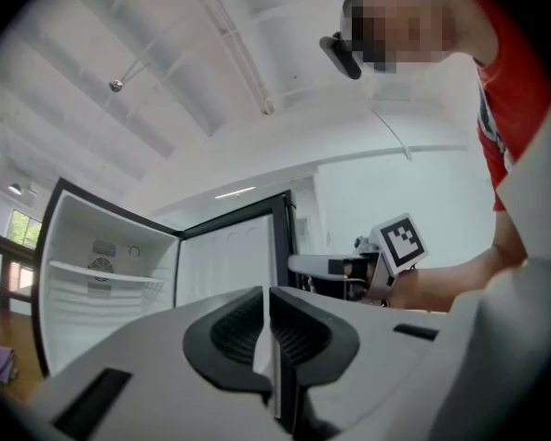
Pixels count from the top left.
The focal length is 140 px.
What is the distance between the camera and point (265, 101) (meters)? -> Close to 1.90 meters.
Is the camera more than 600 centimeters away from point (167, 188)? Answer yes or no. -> No
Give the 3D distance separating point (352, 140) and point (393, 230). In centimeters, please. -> approx 184 centimeters
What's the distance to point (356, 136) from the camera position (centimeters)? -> Approximately 149 centimeters.
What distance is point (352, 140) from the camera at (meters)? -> Maybe 1.48 meters.
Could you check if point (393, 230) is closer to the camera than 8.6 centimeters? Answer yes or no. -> No
